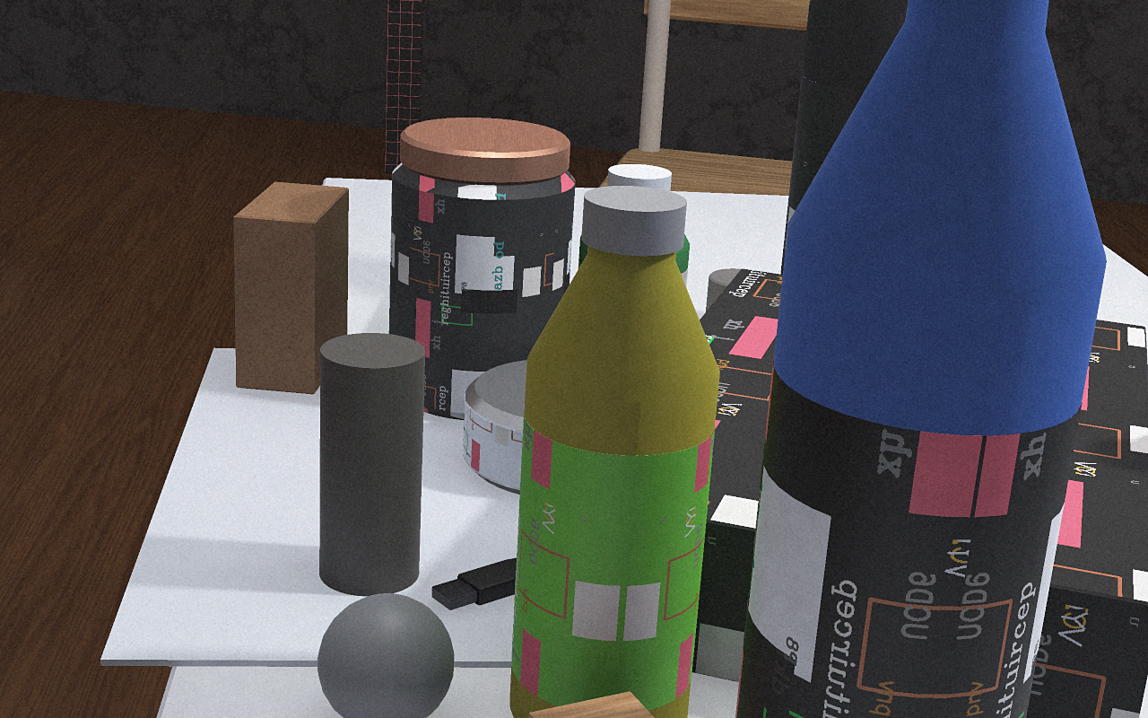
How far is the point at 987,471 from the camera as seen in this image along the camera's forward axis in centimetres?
37.1

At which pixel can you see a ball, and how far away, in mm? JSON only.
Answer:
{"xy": [386, 659], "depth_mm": 484}

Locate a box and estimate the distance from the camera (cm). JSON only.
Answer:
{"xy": [290, 284], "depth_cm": 74.9}

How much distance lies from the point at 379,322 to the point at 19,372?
178.0cm

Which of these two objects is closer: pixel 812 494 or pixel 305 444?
pixel 812 494

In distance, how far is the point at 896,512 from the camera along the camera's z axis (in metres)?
0.38

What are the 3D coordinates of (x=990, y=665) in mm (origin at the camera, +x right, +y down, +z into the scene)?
(102, 75, 392)

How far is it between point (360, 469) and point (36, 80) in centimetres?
423.4

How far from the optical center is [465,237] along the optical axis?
0.71 metres

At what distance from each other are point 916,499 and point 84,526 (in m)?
1.78

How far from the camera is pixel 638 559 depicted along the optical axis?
0.47 m

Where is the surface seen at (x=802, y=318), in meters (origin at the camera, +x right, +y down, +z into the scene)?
(0.054, -0.010, 0.382)

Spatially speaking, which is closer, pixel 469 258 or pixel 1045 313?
pixel 1045 313

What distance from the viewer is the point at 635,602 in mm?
479

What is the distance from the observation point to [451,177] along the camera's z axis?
0.71 metres

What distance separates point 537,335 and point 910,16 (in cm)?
38.7

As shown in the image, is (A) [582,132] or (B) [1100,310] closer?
(B) [1100,310]

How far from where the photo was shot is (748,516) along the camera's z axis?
20.90 inches

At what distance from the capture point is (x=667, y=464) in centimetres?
46.6
